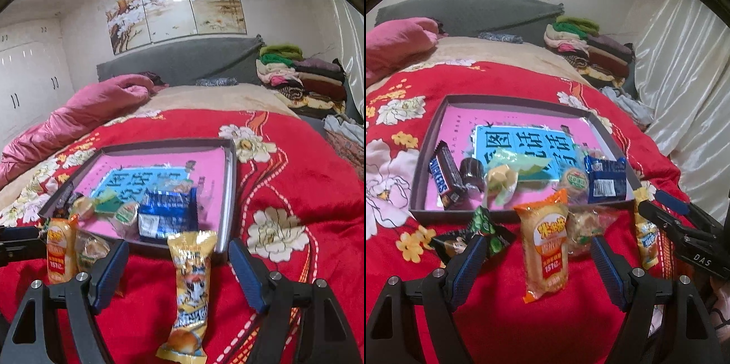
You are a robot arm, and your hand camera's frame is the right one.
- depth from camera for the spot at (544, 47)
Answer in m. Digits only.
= 1.500
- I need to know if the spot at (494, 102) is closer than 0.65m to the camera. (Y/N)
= Y.
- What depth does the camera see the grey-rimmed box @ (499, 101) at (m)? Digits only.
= 0.286
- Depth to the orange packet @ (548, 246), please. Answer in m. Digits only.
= 0.132
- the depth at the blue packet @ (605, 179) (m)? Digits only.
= 0.215
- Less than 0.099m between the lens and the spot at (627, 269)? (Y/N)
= Y.
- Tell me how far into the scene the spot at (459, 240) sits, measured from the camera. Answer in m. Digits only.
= 0.121
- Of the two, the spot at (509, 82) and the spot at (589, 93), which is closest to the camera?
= spot at (509, 82)
